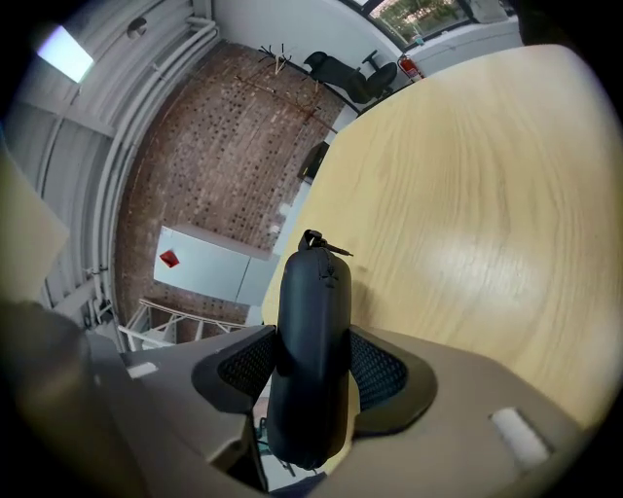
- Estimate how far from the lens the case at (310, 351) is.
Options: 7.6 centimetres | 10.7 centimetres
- 7.6 centimetres
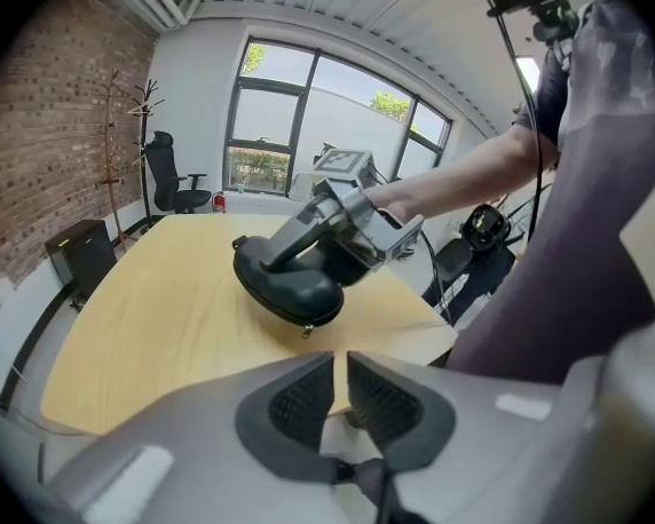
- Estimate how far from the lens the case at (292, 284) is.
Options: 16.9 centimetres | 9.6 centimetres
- 16.9 centimetres
